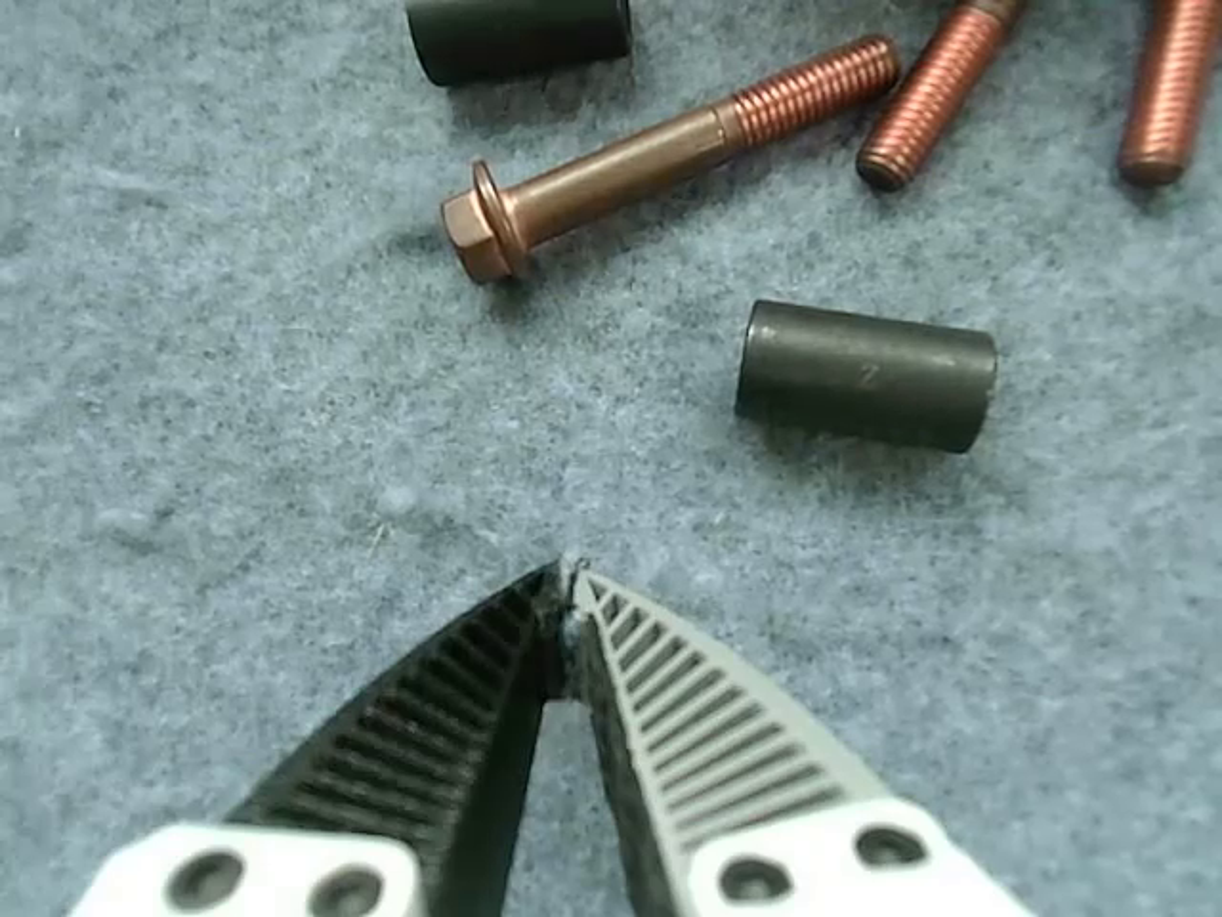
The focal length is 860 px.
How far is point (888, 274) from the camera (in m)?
0.14
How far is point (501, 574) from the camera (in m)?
0.14
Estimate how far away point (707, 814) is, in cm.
8.2
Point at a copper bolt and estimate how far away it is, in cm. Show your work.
Location: (493, 224)
Opposite edges: (453, 241), (842, 46)
Apparent span = sqrt((842 - 453)**2 + (241 - 46)**2) = 435 px
True span ~ 6.8 cm
Distance from the camera = focal length * true span / apparent span = 860 * 6.8 / 435 = 13.4 cm
